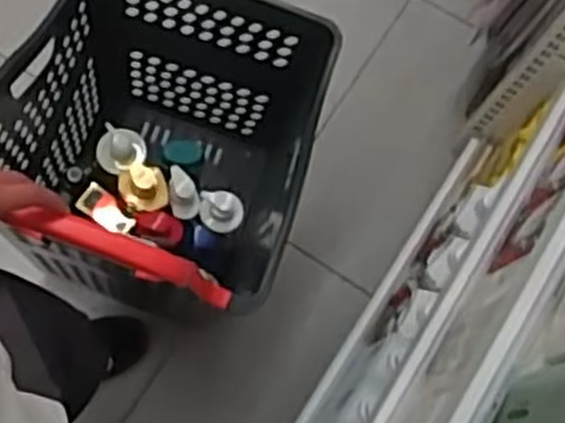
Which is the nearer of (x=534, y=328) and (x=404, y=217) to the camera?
(x=534, y=328)

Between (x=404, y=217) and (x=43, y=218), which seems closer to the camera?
(x=43, y=218)

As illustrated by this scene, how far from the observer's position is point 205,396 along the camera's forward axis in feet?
5.11

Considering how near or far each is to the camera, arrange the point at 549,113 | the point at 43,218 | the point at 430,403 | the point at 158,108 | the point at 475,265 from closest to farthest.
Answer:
the point at 43,218 < the point at 430,403 < the point at 475,265 < the point at 549,113 < the point at 158,108

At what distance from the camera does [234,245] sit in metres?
1.32

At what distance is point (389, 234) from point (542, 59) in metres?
0.43

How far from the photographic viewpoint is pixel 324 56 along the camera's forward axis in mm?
1240

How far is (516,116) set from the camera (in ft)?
4.73

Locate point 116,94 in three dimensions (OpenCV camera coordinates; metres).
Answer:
(-0.290, -0.204, 1.490)

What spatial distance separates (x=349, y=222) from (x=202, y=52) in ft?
1.62

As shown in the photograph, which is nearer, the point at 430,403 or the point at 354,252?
the point at 430,403

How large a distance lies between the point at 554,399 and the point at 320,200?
1.01 metres

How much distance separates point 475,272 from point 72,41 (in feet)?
2.07

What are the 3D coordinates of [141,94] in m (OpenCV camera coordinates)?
(-0.245, -0.203, 1.490)

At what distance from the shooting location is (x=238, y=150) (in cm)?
152.6

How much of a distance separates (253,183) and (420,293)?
0.37 metres

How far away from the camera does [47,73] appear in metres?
1.14

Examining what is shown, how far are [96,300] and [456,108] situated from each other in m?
0.77

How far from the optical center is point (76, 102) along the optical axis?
135.2cm

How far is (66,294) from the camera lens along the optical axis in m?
1.45

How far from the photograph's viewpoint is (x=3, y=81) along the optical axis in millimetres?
1042

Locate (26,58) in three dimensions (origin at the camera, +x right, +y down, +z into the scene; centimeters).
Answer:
(-32.4, -19.4, 106.0)

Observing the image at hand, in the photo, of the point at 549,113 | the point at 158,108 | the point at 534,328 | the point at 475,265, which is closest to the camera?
the point at 534,328
